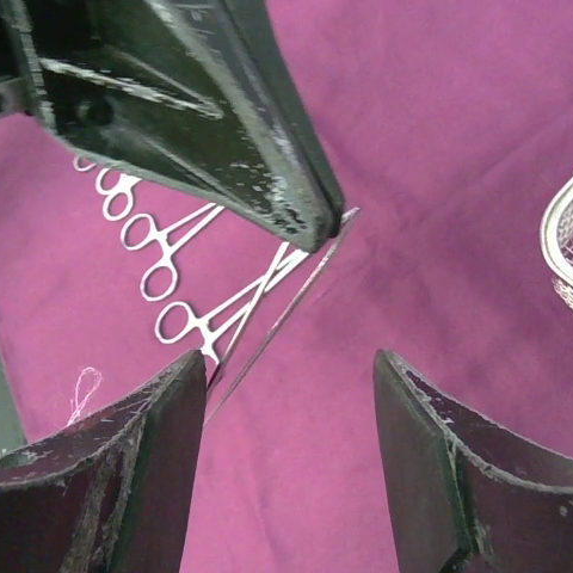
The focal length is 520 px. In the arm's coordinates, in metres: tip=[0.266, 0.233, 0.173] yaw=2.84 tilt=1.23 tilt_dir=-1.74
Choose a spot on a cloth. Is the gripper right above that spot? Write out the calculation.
Cloth: pixel (469, 94)
Where the gripper would land: (391, 414)
Offset right in the picture ≈ 0.062 m
Offset up in the picture ≈ 0.192 m
Picture right, in the arm's axes = (cos(yaw), sin(yaw)) = (cos(2.84), sin(2.84)) = (-0.955, 0.297)
Picture up, in the arm's axes = (-sin(yaw), cos(yaw)) = (-0.297, -0.955)
Move = offset right * picture right + offset up * picture up = 0.062 * (-0.955, 0.297) + 0.192 * (-0.297, -0.955) = (-0.116, -0.165) m
New position = tip + move = (0.266, 0.233) + (-0.116, -0.165) = (0.150, 0.068) m
Length of the move = sqrt((-0.116)^2 + (-0.165)^2) = 0.202 m
Lined up (within 0.02 m)? 0.202 >= 0.02, so no
